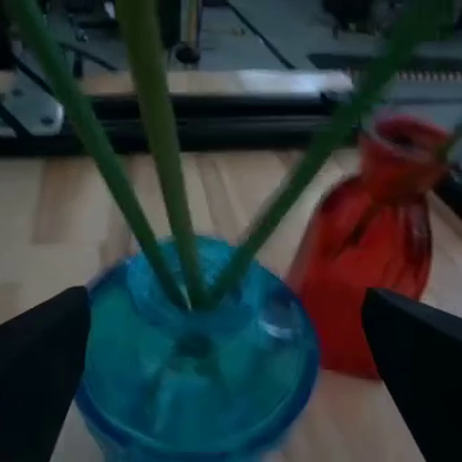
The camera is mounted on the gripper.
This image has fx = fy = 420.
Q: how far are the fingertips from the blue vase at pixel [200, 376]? Estimated at 2.0 cm.
